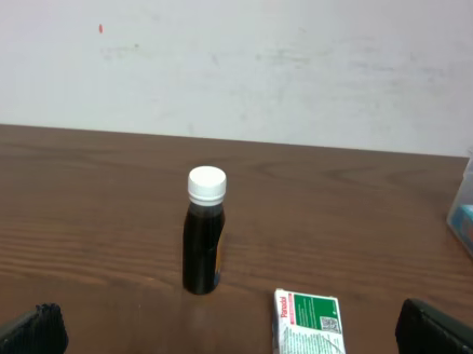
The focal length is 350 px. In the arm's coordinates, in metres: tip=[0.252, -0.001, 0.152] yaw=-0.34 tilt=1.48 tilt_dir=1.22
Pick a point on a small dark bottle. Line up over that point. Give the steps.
Small dark bottle: at (204, 221)
Where the gripper would land: below the image
Offset right in the image ≈ -0.007 m
Offset up in the image ≈ 0.163 m
Image right, in the arm's axes = (cos(yaw), sin(yaw)) = (cos(-0.34), sin(-0.34)) = (0.943, -0.333)
Image up, in the arm's axes = (-sin(yaw), cos(yaw)) = (0.333, 0.943)
Move = offset right × image right + offset up × image up = -0.007 × (0.943, -0.333) + 0.163 × (0.333, 0.943) = (0.048, 0.156) m
Target = tip + move = (0.252, -0.001) + (0.048, 0.156) = (0.300, 0.155) m
Length of the move = √(0.048² + 0.156²) = 0.163 m
Already lined up (within 0.02 m)? 0.163 ≥ 0.02, so no
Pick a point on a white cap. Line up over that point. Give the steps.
White cap: at (204, 187)
Where the gripper would land: below the image
Offset right in the image ≈ -0.008 m
Offset up in the image ≈ 0.167 m
Image right, in the arm's axes = (cos(yaw), sin(yaw)) = (cos(-0.34), sin(-0.34)) = (0.943, -0.333)
Image up, in the arm's axes = (-sin(yaw), cos(yaw)) = (0.333, 0.943)
Move = offset right × image right + offset up × image up = -0.008 × (0.943, -0.333) + 0.167 × (0.333, 0.943) = (0.048, 0.160) m
Target = tip + move = (0.252, -0.001) + (0.048, 0.160) = (0.300, 0.159) m
Length of the move = √(0.048² + 0.160²) = 0.167 m
Already lined up (within 0.02 m)? 0.167 ≥ 0.02, so no
